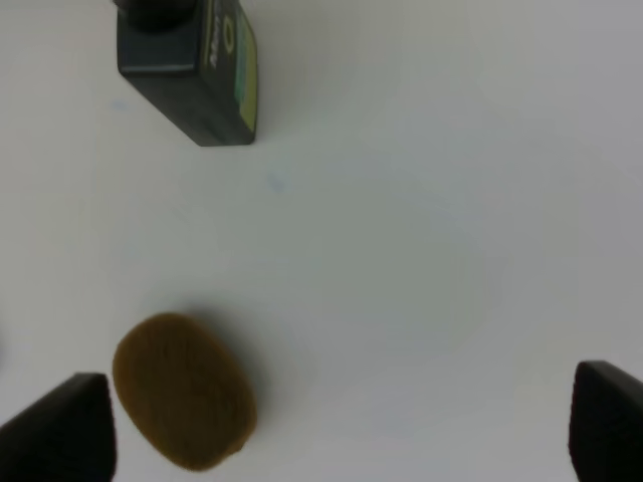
Would moving the gripper left in the camera's view bring it closer to the kiwi @ x=186, y=393?
[A] no [B] yes
[B]
Taking max over x of the image's centre point and the grey bottle @ x=192, y=70, which would be picked, the centre or the object?
[A] the object [B] the centre
[B]
If you convert top-origin pixel y to y-up coordinates using y' = height - y, which has the smaller y', the kiwi @ x=186, y=393 or the grey bottle @ x=192, y=70?
[A] the kiwi [B] the grey bottle
[A]
Trimming the image from the top edge downward, which of the kiwi @ x=186, y=393 or the grey bottle @ x=192, y=70 stays visible longer?
[A] the kiwi [B] the grey bottle
[A]
If the robot grabbed at the view's centre and missed the grey bottle @ x=192, y=70, which way should the next attempt move, right or left?
[A] left [B] right
[A]
Suppose the picture is shown in a mirror. Does the kiwi @ x=186, y=393 then appear on the left?
[A] no [B] yes
[A]
